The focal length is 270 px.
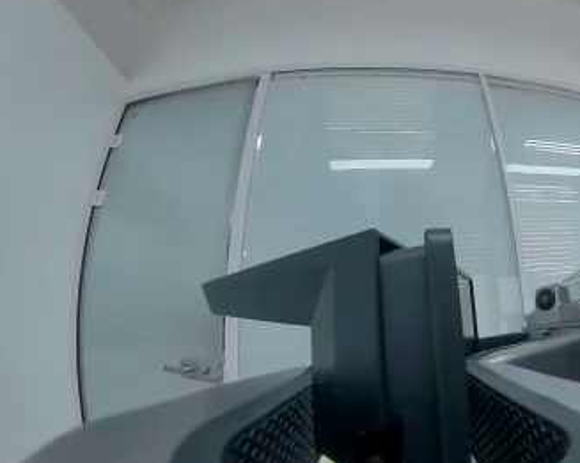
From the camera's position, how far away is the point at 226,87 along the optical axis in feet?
4.550

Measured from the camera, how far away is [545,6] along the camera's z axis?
0.997 metres

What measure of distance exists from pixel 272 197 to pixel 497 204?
3.020 feet

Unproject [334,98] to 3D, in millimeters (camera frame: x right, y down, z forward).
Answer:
(176, -625, 1187)

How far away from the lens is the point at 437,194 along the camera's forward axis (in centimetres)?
92.4

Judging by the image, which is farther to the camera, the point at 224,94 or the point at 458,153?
the point at 224,94

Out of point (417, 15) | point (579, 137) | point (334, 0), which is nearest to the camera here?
point (579, 137)

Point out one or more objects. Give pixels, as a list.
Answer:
- telephone (398, 327)

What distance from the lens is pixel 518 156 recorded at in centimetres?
84.7

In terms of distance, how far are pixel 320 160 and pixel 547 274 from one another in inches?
41.02

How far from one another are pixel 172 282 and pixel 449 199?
1.177 metres

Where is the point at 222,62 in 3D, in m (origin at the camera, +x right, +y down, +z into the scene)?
(-0.428, -0.923, 1.442)

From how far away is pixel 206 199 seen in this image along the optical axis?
121.4 cm

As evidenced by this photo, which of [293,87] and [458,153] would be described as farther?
[293,87]

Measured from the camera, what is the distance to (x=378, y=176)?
1.017m

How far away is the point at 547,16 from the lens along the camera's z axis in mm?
972

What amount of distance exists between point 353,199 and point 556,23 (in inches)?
77.45

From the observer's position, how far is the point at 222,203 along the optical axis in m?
1.181
